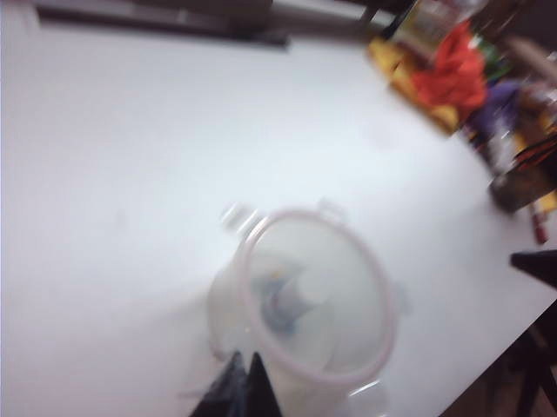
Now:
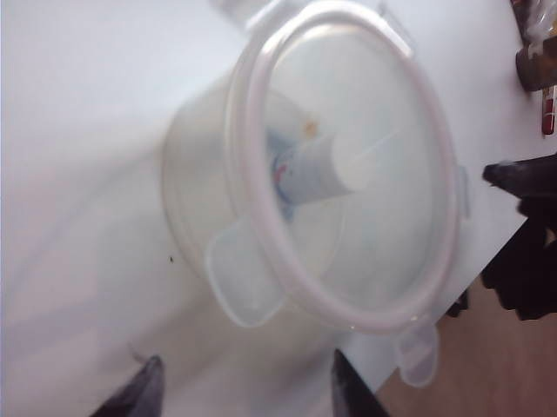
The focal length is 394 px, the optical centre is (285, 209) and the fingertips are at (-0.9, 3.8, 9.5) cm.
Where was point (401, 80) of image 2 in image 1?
[339, 237]
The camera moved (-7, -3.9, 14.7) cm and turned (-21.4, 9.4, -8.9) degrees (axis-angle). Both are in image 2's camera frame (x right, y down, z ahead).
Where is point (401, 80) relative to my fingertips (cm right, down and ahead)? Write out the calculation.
In image 1: (339, 237)
Lens distortion: small
Corrected for the turn = (339, 237) rotated by (21.4, -9.4, 8.9) degrees = (281, 90)
Parallax in x = 281 − 401 = -120 px
Pixels from centre = 281 − 285 = -4 px
Depth = (focal length × move right − pixels from centre × move ahead) ÷ parallax = (394 × (-7) − (-4) × 14.7) ÷ (-120) = (-2758 − (-58.8)) ÷ (-120) = -2699.2 ÷ (-120) = 22.5 cm
Right of the camera = (x − centre x) × depth ÷ focal length = (401 − 285) × 22.5 ÷ 394 = 6.6 cm
Down from the camera = (y − centre y) × depth ÷ focal length = (80 − 209) × 22.5 ÷ 394 = -7.4 cm
From the fingertips = (right, down, depth) − fingertips = (6.6, -7.4, 22.5) − (-0.9, 3.8, 9.5) = (7.5, -11.2, 13.0) cm
Between the fingers? no
